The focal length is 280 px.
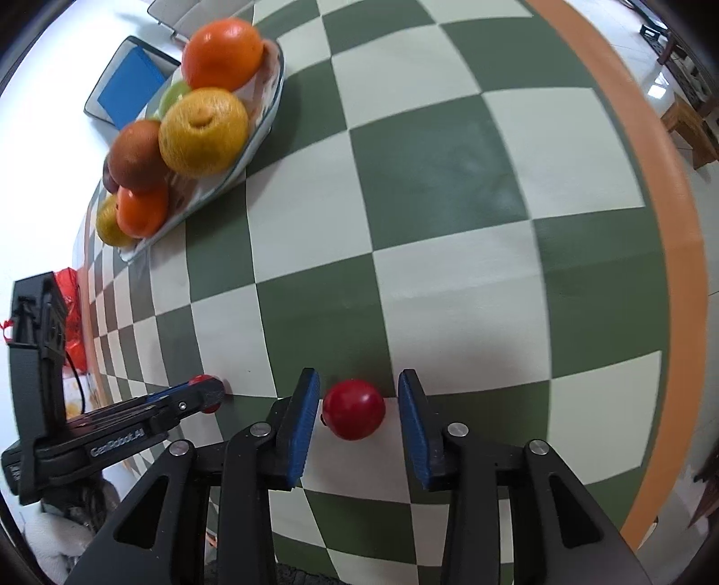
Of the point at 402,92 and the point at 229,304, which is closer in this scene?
the point at 402,92

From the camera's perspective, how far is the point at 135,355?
26.5 centimetres

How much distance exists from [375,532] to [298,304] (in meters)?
0.167

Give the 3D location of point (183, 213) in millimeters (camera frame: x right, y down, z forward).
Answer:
(-120, -63, 156)

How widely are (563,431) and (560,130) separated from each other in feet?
0.499

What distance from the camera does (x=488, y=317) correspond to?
11.6 cm

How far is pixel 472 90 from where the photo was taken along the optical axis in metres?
0.106

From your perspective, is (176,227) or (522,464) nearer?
(522,464)

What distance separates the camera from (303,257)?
152 mm

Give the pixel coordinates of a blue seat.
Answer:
[128,85]

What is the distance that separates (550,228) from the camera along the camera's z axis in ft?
0.330

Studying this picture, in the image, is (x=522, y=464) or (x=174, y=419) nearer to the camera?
(x=522, y=464)

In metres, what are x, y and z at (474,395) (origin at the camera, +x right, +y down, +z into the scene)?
(0.056, 0.043, 0.120)

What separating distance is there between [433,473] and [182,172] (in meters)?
0.195

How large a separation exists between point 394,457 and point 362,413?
0.148 feet

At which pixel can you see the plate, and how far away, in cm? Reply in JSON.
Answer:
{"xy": [269, 112], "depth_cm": 12.5}

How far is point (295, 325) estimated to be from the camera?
15.7cm

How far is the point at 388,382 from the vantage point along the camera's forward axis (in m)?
0.137

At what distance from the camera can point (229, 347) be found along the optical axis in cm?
18.2
